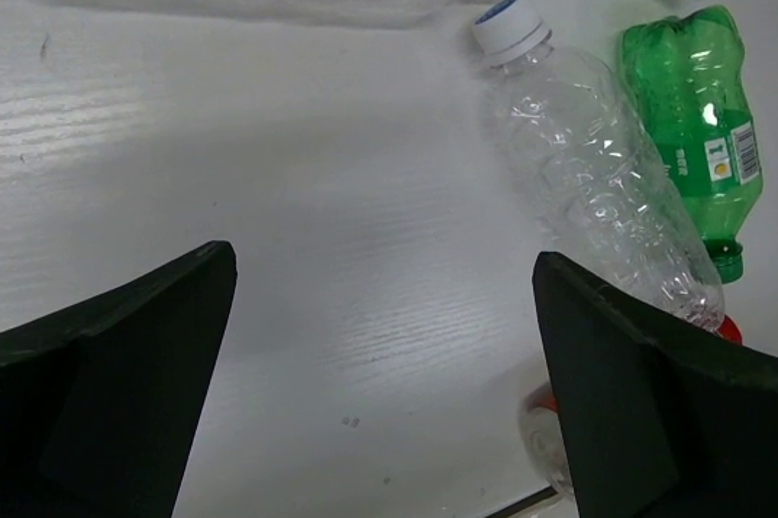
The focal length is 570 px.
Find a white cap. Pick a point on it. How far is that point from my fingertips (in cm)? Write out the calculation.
Where the fingertips would meet: pixel (381, 258), depth ≈ 14.9 cm
White cap: pixel (512, 26), depth ≈ 25.1 cm
Ahead = object depth - fingertip depth = 25.1 - 14.9 = 10.2 cm
Right of the fingertips ≈ 5.4 cm
Down from the fingertips ≈ -9.1 cm
Straight-line distance = √(ahead² + right² + down²) = √(10.2² + 5.4² + (-9.1)²) = 14.7 cm
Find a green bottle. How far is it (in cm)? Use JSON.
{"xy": [680, 65], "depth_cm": 30.3}
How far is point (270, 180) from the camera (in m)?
0.252
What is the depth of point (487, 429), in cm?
31.4
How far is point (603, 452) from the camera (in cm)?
9.6
